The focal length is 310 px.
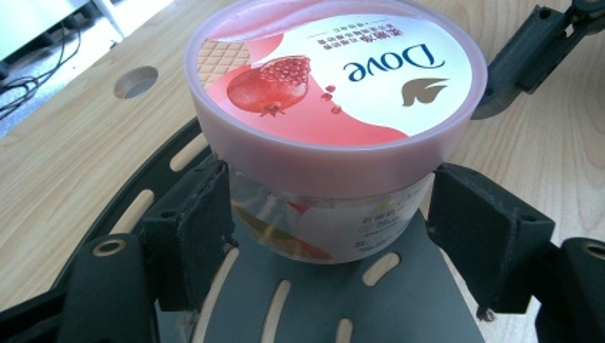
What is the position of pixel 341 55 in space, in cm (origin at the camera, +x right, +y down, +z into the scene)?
(1.1, -3.3, 8.7)

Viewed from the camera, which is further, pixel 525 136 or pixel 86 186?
pixel 86 186

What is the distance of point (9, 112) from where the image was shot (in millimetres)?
1441

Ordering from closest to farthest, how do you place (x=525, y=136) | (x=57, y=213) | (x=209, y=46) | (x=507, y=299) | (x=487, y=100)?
(x=507, y=299) → (x=209, y=46) → (x=487, y=100) → (x=525, y=136) → (x=57, y=213)

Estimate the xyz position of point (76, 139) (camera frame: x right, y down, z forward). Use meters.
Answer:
(-0.213, -0.031, 0.289)

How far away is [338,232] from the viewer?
0.095m

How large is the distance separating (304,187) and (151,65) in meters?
0.330

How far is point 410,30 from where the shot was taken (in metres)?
0.093

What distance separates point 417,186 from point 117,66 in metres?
0.374

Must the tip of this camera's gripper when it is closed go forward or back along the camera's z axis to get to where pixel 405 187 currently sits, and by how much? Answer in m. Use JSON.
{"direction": "back", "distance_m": 0.031}

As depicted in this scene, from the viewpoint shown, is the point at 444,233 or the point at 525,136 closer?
the point at 444,233

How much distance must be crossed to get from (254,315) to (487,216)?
0.147m

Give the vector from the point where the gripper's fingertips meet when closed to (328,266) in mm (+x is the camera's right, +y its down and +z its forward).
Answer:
(6, 48, 69)

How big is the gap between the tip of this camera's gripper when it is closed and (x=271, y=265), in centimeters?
9.5

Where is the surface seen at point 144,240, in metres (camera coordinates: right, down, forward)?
(-0.035, 0.015, 0.068)

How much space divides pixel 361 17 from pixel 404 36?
1.5cm

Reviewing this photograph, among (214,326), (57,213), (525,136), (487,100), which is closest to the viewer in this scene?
(487,100)

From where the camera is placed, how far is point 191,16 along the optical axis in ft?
1.246

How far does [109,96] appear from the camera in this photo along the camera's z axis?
31.8 cm

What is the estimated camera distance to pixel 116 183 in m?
0.249

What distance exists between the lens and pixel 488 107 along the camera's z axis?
112 mm

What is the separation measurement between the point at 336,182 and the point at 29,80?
6.949 feet

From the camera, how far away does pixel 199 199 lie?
0.075 meters

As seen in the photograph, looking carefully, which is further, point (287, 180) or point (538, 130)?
point (538, 130)

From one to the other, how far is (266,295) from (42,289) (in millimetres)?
158

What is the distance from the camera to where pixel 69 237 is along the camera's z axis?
22.8 centimetres

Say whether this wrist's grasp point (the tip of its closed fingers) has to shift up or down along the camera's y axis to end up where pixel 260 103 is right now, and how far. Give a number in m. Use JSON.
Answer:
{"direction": "up", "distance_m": 0.025}
